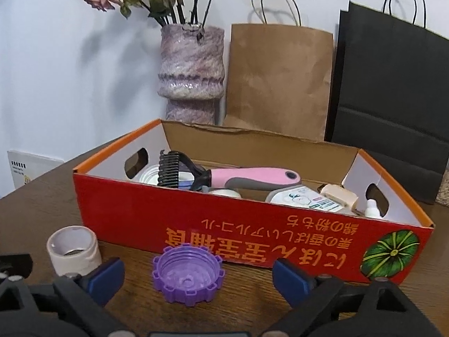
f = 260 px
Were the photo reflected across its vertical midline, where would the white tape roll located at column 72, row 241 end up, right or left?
right
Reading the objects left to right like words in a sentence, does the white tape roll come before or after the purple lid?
before
